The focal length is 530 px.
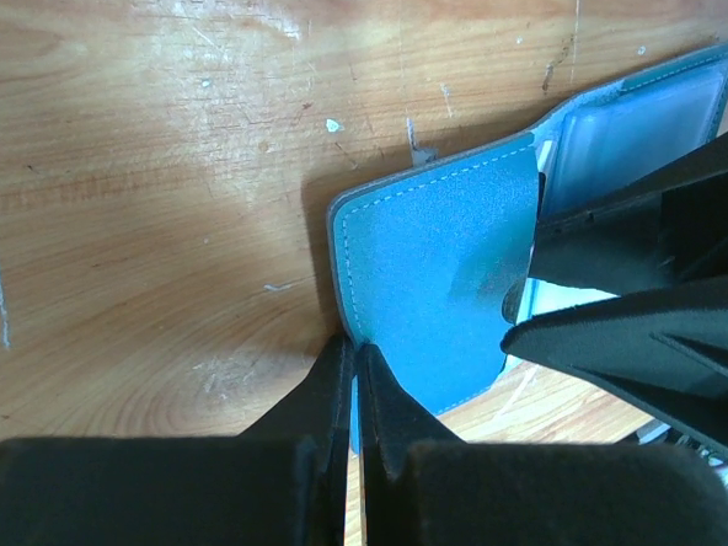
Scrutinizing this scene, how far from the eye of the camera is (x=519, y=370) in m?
0.222

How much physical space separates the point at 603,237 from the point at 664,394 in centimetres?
4.7

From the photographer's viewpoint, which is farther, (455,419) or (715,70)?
(455,419)

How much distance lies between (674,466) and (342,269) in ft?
0.317

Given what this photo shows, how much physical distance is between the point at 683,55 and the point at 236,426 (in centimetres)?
17.2

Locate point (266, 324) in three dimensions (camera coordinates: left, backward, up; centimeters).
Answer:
(2.4, -13.1, -1.3)

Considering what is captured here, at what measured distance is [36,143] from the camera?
3.33 inches

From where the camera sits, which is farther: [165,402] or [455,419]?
[455,419]

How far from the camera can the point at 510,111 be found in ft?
0.459

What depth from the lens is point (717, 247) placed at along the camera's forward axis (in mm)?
156

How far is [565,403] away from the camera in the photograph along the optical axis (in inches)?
10.59

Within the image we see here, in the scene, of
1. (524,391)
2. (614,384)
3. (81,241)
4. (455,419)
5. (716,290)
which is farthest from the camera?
(524,391)

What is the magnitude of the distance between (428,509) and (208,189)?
87 millimetres

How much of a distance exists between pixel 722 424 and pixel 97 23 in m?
0.177

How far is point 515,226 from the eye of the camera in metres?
0.150

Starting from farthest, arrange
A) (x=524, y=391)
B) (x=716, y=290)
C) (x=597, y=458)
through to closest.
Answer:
(x=524, y=391) → (x=716, y=290) → (x=597, y=458)

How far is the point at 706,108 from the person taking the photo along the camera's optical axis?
0.179 m

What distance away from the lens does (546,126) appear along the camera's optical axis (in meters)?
0.143

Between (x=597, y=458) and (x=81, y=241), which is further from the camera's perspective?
(x=81, y=241)

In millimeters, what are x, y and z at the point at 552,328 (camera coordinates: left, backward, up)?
(-47, -133, -14)

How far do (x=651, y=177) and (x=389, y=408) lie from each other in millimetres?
107

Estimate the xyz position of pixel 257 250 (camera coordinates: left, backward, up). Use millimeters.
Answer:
(24, -119, 5)

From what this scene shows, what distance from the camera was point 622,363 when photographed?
0.465 ft
